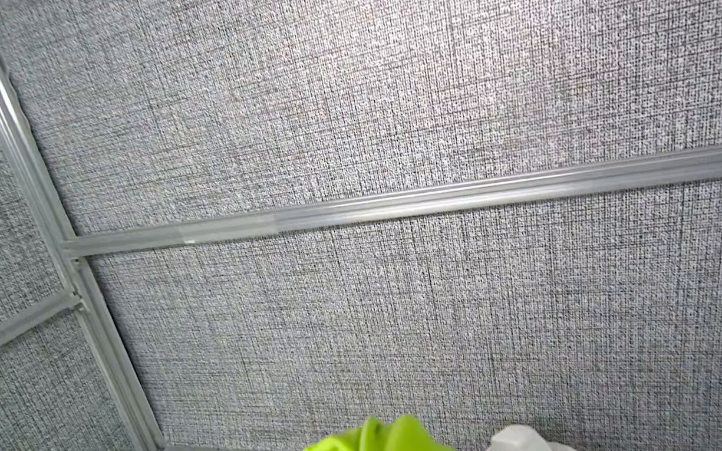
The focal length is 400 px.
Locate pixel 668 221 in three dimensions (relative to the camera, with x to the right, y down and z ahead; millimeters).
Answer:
(410, -5, 509)

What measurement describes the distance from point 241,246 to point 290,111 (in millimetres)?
258

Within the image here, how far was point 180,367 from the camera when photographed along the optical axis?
88.7 centimetres

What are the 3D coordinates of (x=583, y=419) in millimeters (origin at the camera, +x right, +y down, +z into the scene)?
(367, 300, 633)

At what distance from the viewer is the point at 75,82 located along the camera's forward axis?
0.708m

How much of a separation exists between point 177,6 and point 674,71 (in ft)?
2.240

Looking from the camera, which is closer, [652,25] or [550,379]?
[652,25]

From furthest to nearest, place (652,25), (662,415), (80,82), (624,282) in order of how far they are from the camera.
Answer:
(80,82) > (662,415) > (624,282) > (652,25)

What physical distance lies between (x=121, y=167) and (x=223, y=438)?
22.91 inches

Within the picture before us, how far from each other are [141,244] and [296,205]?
339 millimetres

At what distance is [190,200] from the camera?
727 millimetres

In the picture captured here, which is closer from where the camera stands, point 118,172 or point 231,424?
point 118,172

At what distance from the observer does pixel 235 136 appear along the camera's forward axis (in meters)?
0.658

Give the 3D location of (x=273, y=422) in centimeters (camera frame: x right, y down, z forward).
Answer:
(-18.5, 39.1, 84.4)

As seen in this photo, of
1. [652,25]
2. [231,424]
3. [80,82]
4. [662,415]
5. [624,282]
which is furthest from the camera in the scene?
[231,424]

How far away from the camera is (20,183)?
0.769 metres

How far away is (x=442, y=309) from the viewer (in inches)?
25.77

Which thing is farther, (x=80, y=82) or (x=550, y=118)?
(x=80, y=82)

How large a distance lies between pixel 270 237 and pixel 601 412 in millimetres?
618

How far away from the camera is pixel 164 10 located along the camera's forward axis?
0.621 m

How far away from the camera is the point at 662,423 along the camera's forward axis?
59.6 centimetres

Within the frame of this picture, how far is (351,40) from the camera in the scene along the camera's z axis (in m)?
0.557

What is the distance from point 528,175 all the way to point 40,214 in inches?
34.64
